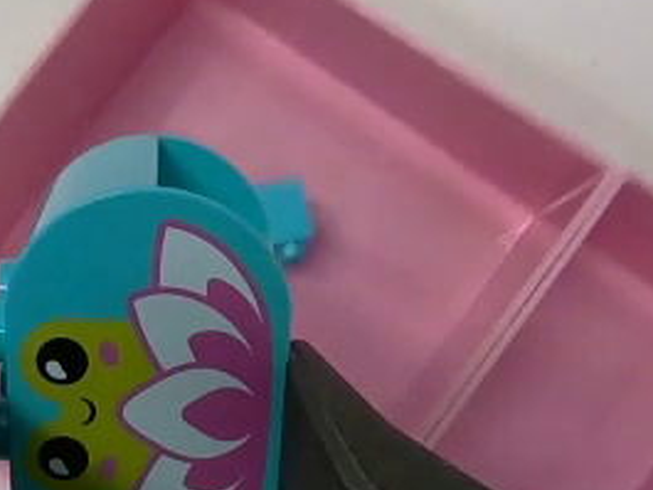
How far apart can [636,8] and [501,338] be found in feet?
0.497

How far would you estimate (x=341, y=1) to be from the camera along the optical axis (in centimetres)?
27.7

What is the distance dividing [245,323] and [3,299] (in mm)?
34

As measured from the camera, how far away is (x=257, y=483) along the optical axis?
135mm

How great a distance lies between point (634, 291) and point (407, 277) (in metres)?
0.073

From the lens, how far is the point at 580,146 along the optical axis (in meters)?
0.269

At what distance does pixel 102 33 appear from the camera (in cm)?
29.0

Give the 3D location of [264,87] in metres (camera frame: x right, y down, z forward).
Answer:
(-0.022, -0.055, 0.339)

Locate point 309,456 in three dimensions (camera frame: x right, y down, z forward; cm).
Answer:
(-0.2, 2.3, 10.7)

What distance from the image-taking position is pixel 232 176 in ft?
0.501

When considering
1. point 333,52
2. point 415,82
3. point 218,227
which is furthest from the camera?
point 333,52

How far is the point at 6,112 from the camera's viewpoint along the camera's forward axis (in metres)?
0.266

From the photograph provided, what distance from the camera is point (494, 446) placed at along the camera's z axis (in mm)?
325

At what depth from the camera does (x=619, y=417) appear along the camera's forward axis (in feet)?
1.078

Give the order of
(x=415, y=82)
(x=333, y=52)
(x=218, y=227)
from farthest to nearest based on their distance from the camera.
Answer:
(x=333, y=52) > (x=415, y=82) > (x=218, y=227)

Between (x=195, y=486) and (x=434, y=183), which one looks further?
(x=434, y=183)

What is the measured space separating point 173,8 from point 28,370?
231 mm

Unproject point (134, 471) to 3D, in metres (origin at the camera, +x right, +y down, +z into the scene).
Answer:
(-0.026, 0.031, 0.131)

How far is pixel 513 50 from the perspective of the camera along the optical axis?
34.8 centimetres

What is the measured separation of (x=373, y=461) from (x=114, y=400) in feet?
0.145

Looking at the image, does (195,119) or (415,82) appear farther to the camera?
(195,119)

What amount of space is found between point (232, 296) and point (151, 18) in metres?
0.215
